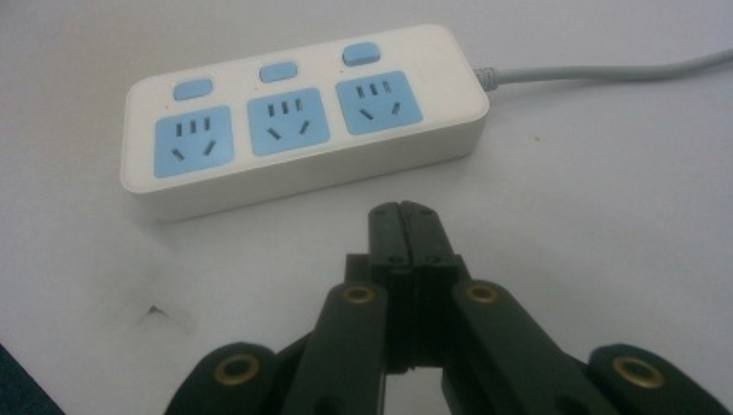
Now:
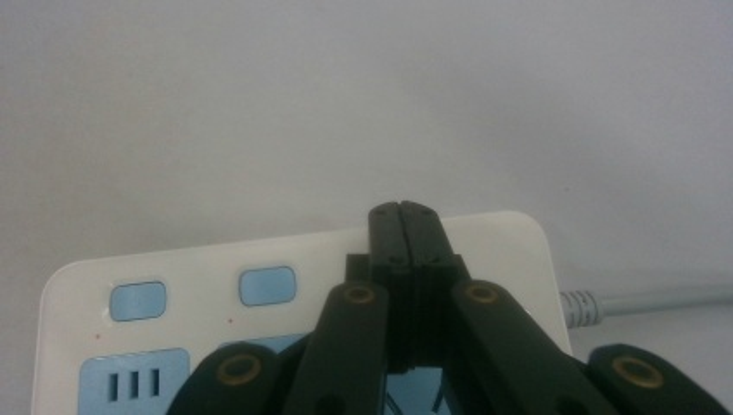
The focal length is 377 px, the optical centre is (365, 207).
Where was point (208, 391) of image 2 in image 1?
on the gripper
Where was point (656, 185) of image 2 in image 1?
[529, 38]
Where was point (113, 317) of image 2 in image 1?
[176, 98]
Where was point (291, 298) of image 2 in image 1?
[294, 75]
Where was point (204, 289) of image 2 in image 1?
[237, 78]
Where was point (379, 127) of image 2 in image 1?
[343, 29]
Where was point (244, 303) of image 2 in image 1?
[263, 81]
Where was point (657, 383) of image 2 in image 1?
on the gripper
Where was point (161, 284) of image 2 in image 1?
[208, 79]
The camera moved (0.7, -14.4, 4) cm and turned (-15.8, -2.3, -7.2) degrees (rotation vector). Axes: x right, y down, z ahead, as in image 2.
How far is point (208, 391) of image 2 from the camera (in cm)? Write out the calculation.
Match in image 1: it moves with the camera, so can't triangulate
Estimated depth ≈ 5.2 cm
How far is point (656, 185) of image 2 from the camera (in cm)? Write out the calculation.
Match in image 1: (529, 38)
Lens distortion: small
Corrected for the turn = (529, 38) rotated by (15.8, 2.3, 7.2) degrees = (611, -84)
Parallax in y = -84 - 185 = -269 px
Pixels from centre = -84 - 207 = -291 px
Depth = (focal length · move down - pixels from centre · move ahead) / parallax = (377 · (-14.4) - (-291) · 4) / (-269) = (-5428.8 - (-1164)) / (-269) = -4264.8 / (-269) = 15.9 cm
